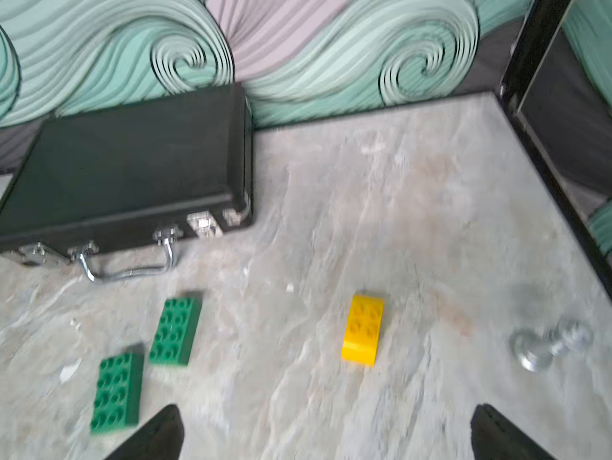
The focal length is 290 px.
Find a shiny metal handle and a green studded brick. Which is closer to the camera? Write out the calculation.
Shiny metal handle: pixel (128, 273), depth ≈ 35.1 cm
Green studded brick: pixel (175, 333), depth ≈ 29.6 cm
Depths: 29.6 < 35.1
Closer to the camera: green studded brick
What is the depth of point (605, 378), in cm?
25.5
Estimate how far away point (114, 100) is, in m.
0.439
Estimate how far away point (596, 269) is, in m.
0.301
